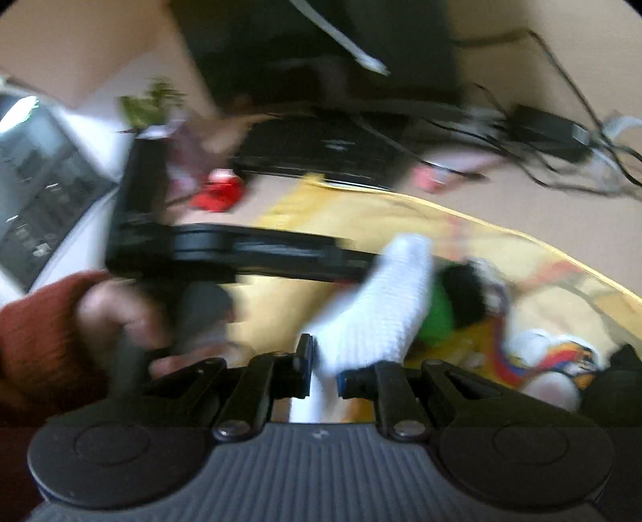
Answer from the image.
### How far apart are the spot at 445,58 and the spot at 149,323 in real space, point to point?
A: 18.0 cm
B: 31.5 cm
B

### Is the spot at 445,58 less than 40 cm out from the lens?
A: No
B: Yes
B

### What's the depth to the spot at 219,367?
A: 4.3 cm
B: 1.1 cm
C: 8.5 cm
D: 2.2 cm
C

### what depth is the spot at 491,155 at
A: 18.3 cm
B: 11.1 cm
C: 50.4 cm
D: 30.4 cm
D

